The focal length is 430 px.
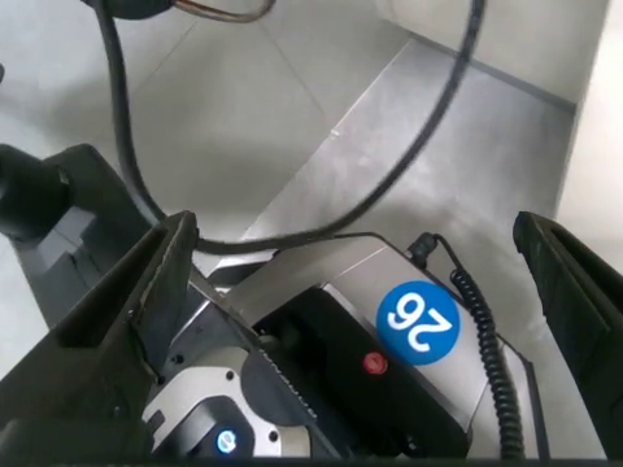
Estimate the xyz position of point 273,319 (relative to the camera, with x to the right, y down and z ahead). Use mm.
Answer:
(-53, 120, 592)

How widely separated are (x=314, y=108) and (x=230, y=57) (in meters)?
0.224

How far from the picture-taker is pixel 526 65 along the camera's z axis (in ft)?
2.075

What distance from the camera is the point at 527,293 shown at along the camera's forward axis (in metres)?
0.672

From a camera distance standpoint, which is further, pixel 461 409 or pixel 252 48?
pixel 252 48

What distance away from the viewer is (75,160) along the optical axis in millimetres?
465

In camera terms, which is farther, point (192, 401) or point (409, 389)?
point (409, 389)

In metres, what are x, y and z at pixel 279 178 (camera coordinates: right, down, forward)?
(-0.070, -0.123, 0.937)

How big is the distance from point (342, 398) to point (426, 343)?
0.127 m

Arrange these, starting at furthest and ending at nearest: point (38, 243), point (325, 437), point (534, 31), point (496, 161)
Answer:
point (496, 161)
point (534, 31)
point (38, 243)
point (325, 437)

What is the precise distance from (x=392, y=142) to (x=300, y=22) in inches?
11.27

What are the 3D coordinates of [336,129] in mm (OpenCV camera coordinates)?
(56, -230, 923)

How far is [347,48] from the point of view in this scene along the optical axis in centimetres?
79.8

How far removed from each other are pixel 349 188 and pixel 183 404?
0.599m

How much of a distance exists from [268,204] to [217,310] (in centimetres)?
59.2

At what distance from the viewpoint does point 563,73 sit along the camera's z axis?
58.3 cm

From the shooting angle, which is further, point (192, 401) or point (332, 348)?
point (332, 348)

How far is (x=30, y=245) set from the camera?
0.432m

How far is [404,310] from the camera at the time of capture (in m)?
0.508

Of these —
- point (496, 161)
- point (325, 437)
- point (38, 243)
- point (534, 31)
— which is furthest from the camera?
point (496, 161)

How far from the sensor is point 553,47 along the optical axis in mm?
561

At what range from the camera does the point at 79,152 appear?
0.473 metres

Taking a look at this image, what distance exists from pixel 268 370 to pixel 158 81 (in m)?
0.486
